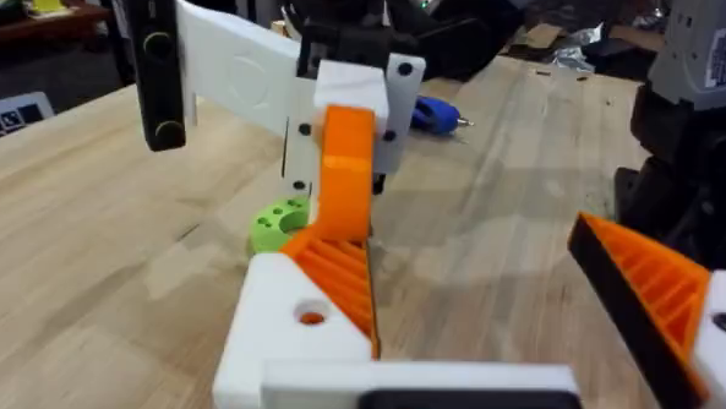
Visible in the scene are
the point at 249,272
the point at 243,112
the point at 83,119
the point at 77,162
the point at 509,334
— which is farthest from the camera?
the point at 83,119

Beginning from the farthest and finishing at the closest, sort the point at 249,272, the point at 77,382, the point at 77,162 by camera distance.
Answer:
the point at 77,162 → the point at 77,382 → the point at 249,272

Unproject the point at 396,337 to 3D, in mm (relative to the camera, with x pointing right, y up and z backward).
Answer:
(26, -102, -343)

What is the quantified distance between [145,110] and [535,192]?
414 mm

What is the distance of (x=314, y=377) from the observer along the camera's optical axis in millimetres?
103

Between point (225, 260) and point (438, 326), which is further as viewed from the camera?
point (225, 260)

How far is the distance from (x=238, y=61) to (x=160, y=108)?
69mm

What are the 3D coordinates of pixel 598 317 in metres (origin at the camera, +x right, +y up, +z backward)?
(0.197, -0.095, -0.371)

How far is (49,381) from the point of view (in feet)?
0.979

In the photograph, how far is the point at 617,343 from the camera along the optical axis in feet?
1.153

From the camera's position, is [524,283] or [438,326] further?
[524,283]

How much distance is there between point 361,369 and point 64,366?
0.297 metres

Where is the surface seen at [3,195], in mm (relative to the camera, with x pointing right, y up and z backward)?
(-364, 9, -455)

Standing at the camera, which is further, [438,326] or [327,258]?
[438,326]

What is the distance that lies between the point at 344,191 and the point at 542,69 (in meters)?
0.839

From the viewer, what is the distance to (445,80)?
0.789m

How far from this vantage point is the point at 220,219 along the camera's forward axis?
0.443m

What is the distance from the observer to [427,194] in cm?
50.2

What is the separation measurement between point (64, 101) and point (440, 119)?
2787mm

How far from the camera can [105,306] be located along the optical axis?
1.149 feet

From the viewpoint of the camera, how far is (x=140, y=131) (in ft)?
1.895

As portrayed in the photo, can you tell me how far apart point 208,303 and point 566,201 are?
393mm

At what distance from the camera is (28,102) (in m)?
1.322
